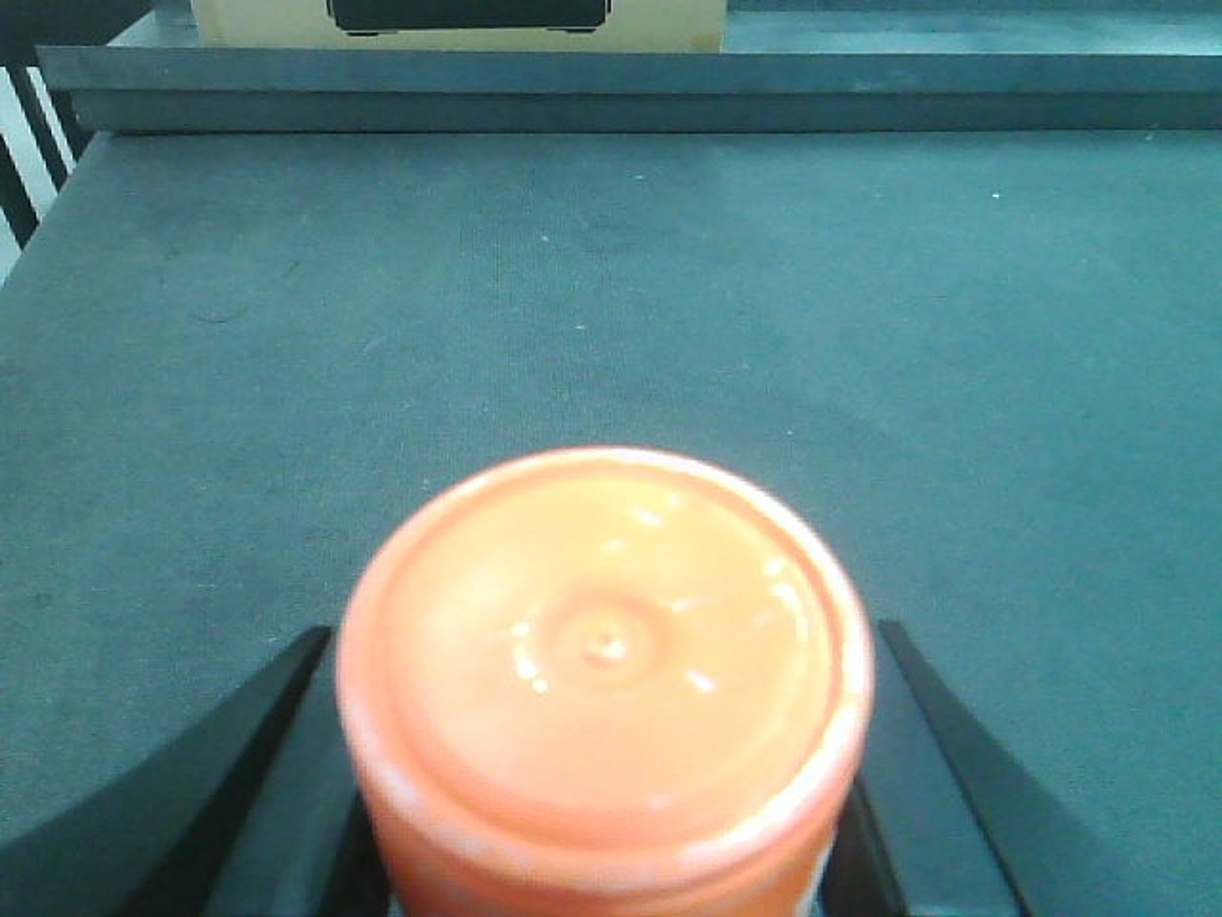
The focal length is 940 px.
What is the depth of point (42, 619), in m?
0.496
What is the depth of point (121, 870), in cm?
6.9
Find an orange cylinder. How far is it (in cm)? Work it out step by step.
Location: (608, 660)
Endpoints: (338, 682), (871, 682)
Size in the image = 871 - 338 = 533 px
True size: about 4.8 cm
Distance from the camera = focal length * true size / size in the image = 940 * 4.8 / 533 = 8.5 cm
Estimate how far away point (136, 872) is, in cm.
6.9
